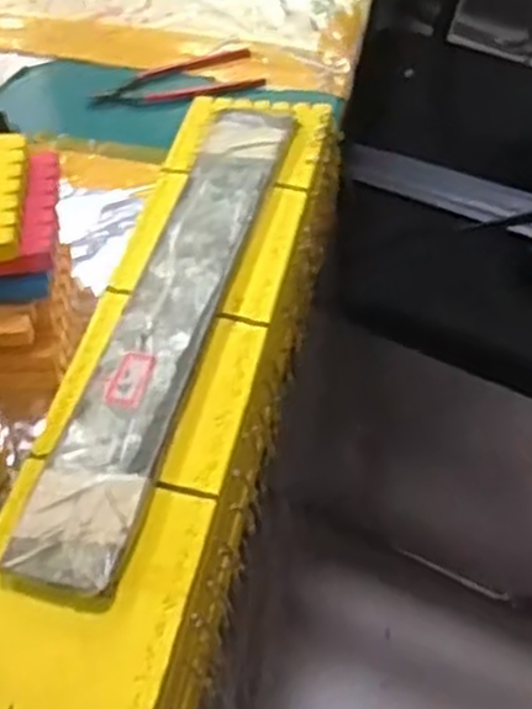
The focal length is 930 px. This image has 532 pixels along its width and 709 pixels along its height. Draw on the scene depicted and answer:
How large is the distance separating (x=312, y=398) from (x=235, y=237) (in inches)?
30.36

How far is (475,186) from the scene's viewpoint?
0.742 m

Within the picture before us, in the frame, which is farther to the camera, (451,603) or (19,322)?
(451,603)

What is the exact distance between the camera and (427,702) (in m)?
1.146

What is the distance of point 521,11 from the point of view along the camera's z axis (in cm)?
214.8

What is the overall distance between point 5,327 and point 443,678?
35.12 inches

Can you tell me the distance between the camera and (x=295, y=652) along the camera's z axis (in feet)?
3.741

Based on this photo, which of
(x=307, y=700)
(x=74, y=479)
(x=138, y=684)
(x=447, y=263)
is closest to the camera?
(x=138, y=684)

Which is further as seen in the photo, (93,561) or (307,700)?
(307,700)

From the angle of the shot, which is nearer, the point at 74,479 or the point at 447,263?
the point at 74,479

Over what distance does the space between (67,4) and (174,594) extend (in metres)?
0.538

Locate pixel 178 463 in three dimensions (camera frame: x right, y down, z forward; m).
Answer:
(-0.034, 0.042, 0.367)

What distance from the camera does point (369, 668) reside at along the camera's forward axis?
45.37 inches

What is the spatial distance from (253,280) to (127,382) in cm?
8.2

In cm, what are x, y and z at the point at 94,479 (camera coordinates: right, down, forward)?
(-6.5, 4.7, 35.5)

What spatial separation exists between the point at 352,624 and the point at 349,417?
255 mm

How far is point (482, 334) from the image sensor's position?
3.035 feet

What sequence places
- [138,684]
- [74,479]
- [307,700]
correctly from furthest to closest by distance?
[307,700]
[74,479]
[138,684]

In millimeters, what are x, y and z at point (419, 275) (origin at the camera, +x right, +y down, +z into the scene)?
(154, -80, 935)

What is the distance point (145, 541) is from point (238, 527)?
2.23 inches

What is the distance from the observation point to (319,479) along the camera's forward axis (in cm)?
120.9

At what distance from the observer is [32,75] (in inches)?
25.81

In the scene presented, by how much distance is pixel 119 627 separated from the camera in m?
0.328
